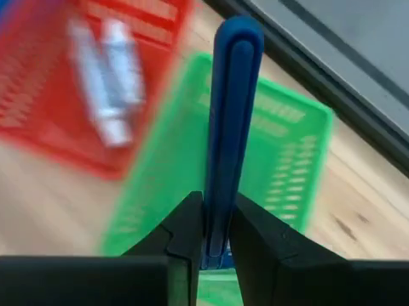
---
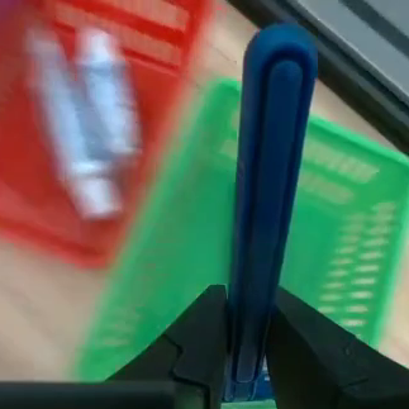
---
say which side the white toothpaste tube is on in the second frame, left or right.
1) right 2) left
2)
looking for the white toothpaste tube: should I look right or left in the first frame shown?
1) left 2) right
1)
